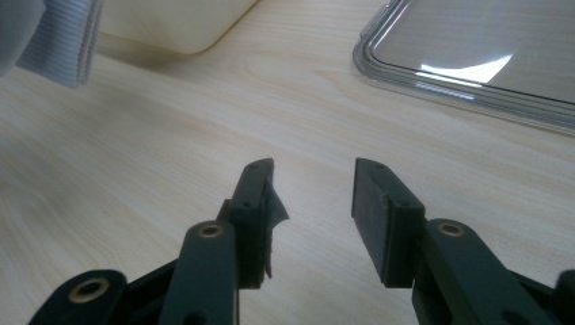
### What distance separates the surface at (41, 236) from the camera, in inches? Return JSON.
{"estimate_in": 8.0}

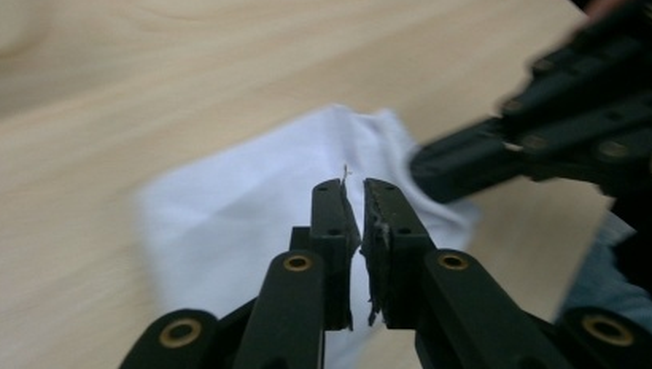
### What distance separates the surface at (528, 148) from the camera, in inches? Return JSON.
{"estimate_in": 4.5}

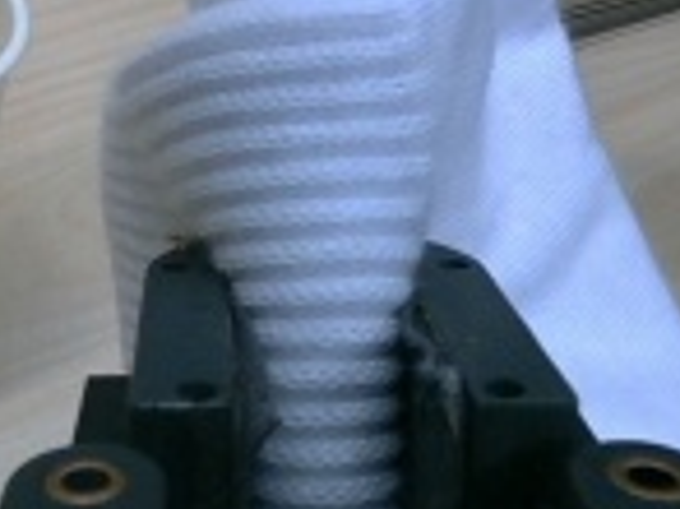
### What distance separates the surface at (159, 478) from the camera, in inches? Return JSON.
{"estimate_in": 2.7}

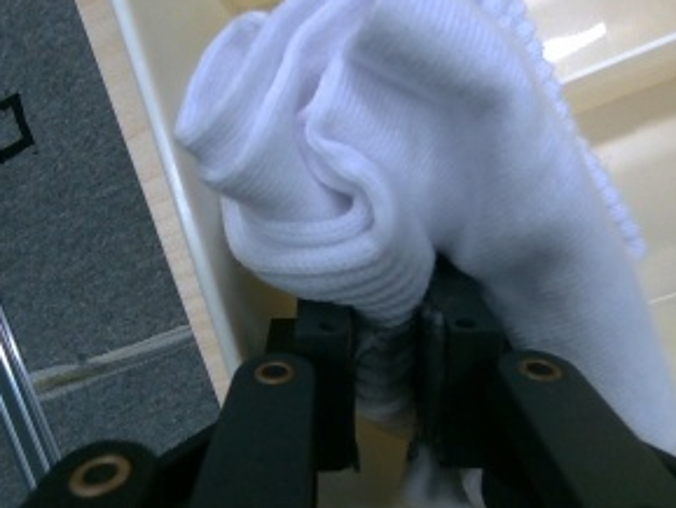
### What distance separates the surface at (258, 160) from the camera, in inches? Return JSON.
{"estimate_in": 2.9}

